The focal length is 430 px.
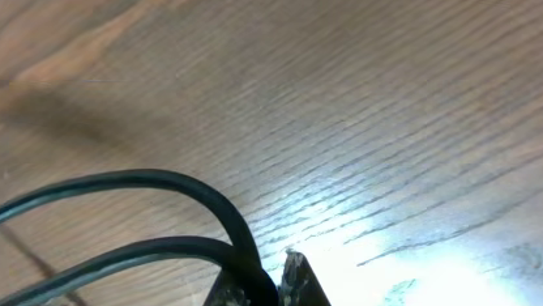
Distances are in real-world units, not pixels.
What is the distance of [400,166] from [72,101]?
185 mm

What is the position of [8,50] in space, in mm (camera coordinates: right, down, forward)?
(-156, -61, 243)

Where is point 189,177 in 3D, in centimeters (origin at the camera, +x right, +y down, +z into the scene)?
(-4.5, 1.3, 23.3)

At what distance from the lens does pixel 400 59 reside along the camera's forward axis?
19.5 centimetres

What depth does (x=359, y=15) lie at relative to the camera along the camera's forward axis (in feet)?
0.638

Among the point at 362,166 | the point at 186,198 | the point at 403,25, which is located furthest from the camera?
the point at 186,198

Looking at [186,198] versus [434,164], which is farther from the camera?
[186,198]

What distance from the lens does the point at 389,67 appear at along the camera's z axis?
0.647ft

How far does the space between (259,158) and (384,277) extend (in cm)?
9.0

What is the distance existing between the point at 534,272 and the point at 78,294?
266mm

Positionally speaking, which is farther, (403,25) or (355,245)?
(355,245)

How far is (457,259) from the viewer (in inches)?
8.37

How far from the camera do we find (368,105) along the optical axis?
20.4 cm

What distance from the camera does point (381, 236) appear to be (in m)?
0.218

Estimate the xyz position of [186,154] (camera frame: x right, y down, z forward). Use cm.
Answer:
(-4.7, 0.1, 23.3)

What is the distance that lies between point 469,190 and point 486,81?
0.051 meters

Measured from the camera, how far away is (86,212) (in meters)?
0.259

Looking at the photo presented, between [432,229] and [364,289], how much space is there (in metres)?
0.049

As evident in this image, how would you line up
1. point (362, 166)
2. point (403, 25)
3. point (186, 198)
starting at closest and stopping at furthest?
point (403, 25) → point (362, 166) → point (186, 198)

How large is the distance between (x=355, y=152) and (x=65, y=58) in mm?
169

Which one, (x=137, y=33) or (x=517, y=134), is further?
(x=137, y=33)

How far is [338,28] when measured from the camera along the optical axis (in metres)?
0.198

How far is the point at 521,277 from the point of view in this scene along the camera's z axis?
0.207 meters
